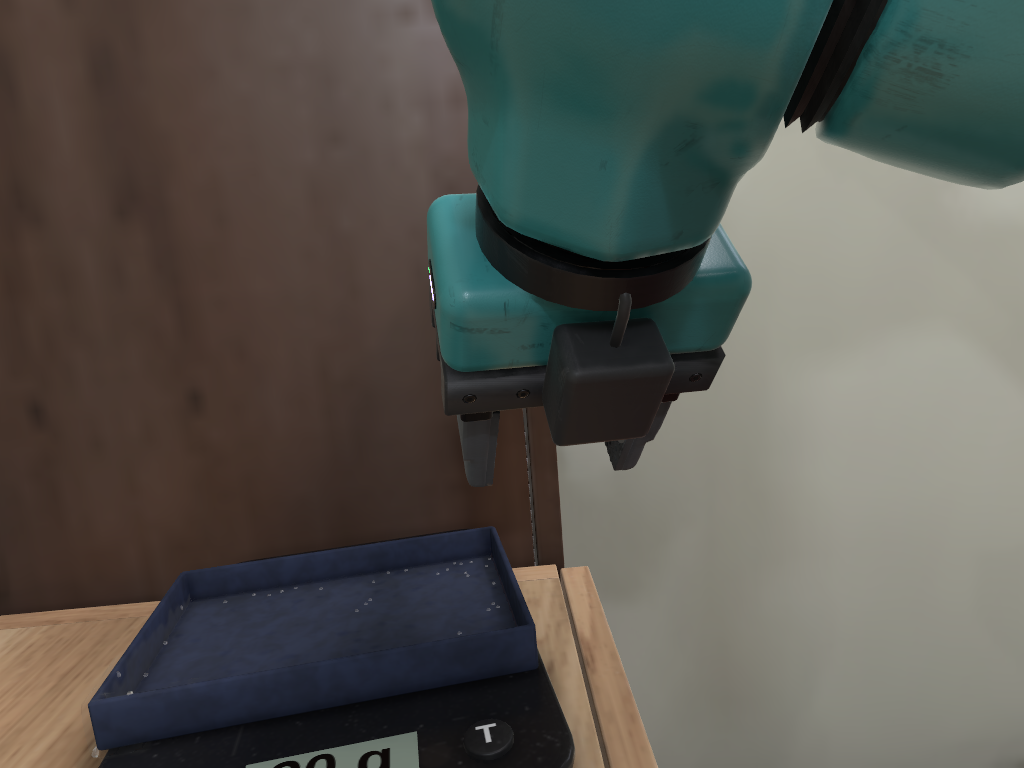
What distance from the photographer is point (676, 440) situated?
2.924ft

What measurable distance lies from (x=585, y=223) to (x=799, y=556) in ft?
3.018

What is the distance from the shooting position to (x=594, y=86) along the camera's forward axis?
126 millimetres

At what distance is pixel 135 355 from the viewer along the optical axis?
0.394m

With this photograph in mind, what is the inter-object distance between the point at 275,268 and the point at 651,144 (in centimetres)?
30.7

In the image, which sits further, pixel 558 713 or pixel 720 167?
pixel 558 713

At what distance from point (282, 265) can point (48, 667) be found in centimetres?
24.6

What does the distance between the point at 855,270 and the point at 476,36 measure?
86.9 centimetres

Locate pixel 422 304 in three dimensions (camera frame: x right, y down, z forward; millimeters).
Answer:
(-55, -49, 395)

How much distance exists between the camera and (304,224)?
0.384m

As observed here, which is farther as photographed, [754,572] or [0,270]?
[754,572]

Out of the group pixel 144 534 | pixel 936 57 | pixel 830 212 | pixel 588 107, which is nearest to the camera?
pixel 936 57

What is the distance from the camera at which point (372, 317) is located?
15.57 inches

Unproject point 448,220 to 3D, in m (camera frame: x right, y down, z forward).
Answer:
(-0.019, -0.050, 0.196)

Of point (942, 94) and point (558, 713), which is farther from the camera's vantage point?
point (558, 713)

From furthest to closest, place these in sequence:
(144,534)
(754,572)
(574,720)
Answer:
(754,572) > (144,534) > (574,720)

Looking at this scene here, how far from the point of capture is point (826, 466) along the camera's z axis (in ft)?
2.977

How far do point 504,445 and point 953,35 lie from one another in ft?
1.100

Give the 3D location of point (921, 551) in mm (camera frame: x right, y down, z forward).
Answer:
(596, 244, 937)

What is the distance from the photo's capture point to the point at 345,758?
227 mm

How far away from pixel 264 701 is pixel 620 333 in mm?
199

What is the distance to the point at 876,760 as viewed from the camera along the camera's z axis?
3.272 feet

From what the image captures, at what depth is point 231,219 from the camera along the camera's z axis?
38.2cm
